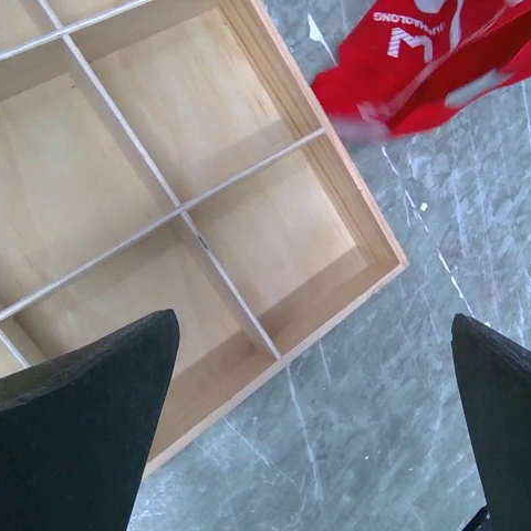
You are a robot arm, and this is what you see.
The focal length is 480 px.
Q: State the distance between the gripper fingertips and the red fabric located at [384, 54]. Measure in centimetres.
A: 26
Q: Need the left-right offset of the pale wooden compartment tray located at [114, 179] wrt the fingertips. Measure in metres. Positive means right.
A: -0.13
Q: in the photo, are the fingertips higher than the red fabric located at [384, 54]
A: no
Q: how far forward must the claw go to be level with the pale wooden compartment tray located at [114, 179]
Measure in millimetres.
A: 152
